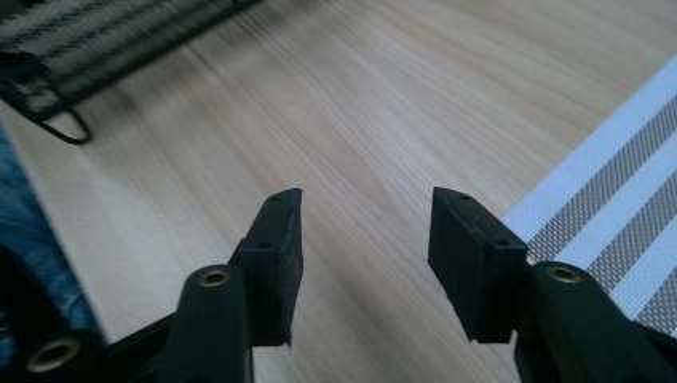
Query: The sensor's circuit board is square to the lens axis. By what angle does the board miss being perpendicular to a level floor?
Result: ~63 deg
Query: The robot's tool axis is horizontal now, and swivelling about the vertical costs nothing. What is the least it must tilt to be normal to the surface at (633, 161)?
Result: ~90 deg
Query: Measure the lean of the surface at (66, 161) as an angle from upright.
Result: ~90 deg
